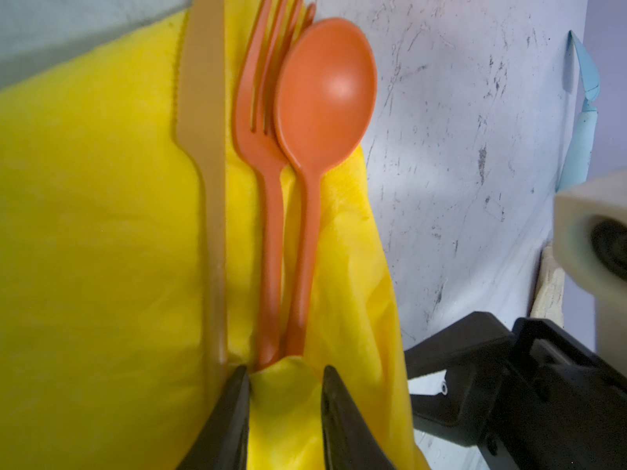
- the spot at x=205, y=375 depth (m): 0.08
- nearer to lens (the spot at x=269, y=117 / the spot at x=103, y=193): spot at x=103, y=193
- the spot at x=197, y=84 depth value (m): 0.07
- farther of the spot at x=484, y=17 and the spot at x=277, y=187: spot at x=484, y=17
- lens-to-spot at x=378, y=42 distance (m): 0.13
